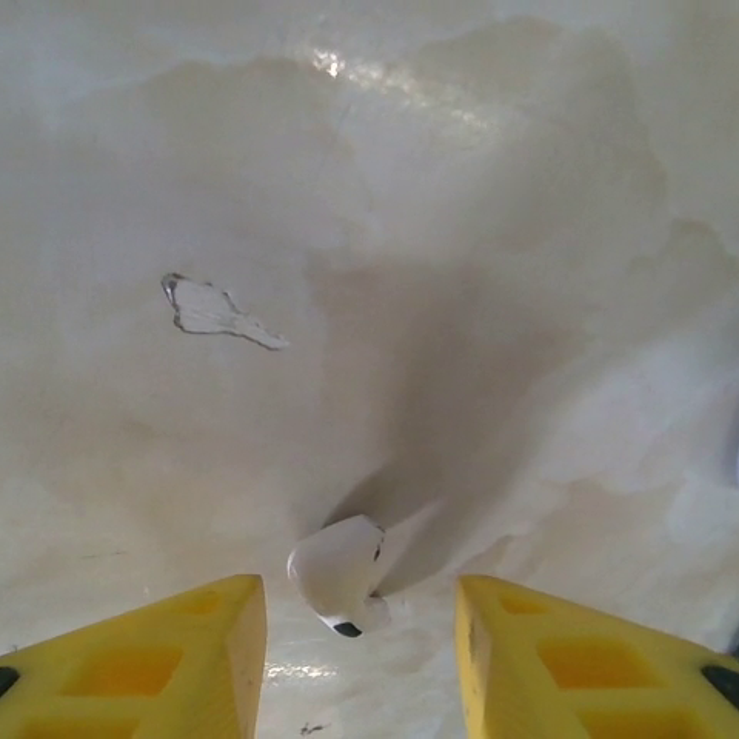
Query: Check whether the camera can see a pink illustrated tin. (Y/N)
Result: N
